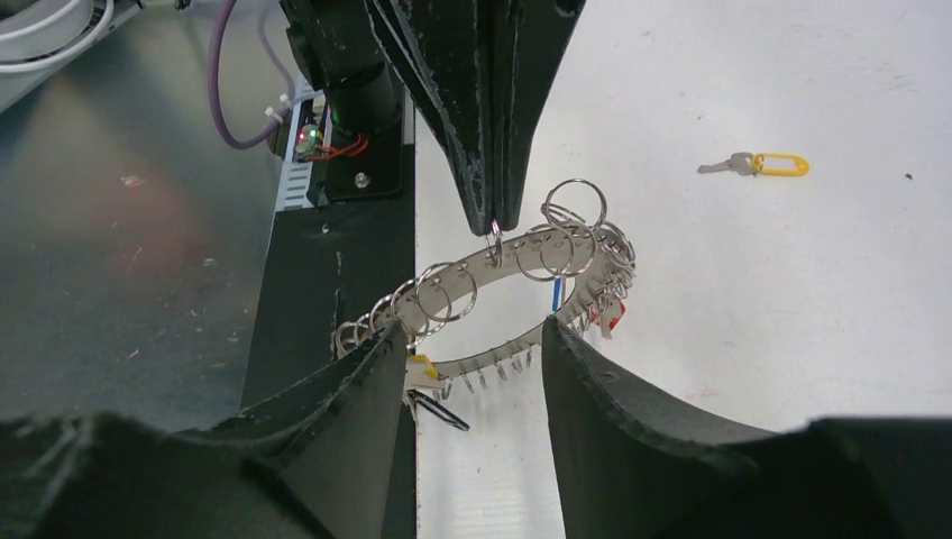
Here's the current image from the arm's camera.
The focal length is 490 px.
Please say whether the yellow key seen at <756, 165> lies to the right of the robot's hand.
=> Yes
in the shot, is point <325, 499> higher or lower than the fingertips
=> Lower
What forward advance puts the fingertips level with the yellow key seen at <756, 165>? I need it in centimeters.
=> 26.1
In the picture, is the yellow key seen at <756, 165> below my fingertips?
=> No
